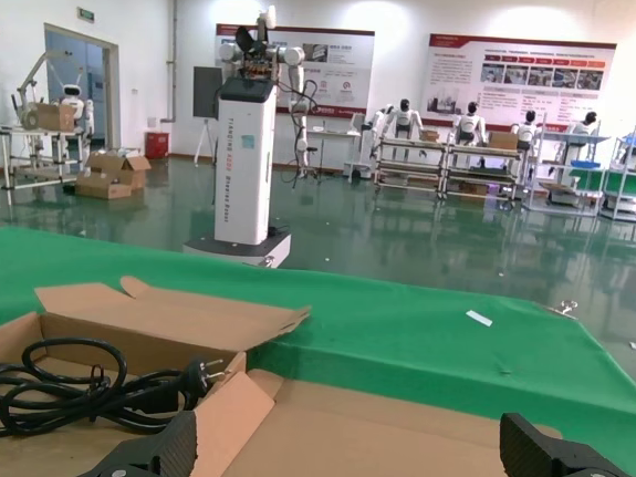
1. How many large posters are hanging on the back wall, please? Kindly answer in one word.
Two
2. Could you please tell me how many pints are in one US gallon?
Eight pints
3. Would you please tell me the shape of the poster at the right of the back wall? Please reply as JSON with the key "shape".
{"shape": "rectangular"}
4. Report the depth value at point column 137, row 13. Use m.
6.18 meters
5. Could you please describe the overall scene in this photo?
This is a spacious indoor robotics workshop or lab with a shiny green floor, white walls and large posters. In the foreground, an open cardboard box holding a coiled black cable sits on a table covered in green cloth. Behind it stand a tall white robot and, farther back, several humanoid robots, racks and cardboard boxes.
